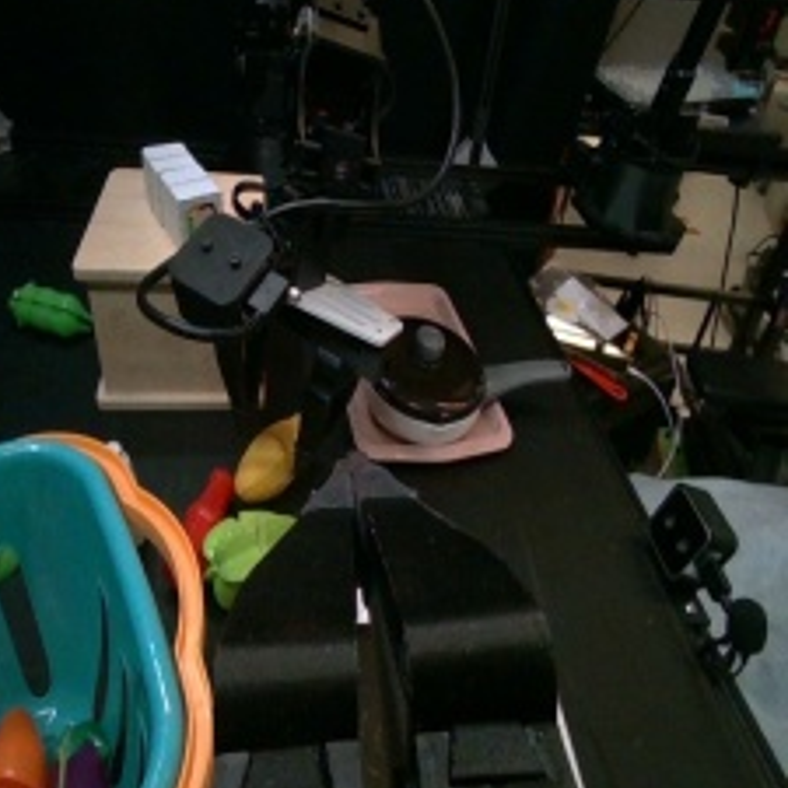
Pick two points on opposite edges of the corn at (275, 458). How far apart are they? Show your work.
Actual size ≈ 4.0 cm
Edge pixels: (244, 455), (297, 461)
Size in pixels = √((297 - 244)² + (461 - 455)²) = 53 px
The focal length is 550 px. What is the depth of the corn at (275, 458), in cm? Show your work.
Depth = focal length · actual size / size in pixels = 550 · 4.0 / 53 = 41.5 cm
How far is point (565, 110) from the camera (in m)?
0.85
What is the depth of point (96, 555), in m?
0.27
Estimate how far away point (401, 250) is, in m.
0.69
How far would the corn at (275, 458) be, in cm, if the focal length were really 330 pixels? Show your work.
Depth = focal length · actual size / size in pixels = 330 · 4.0 / 53 = 24.9 cm
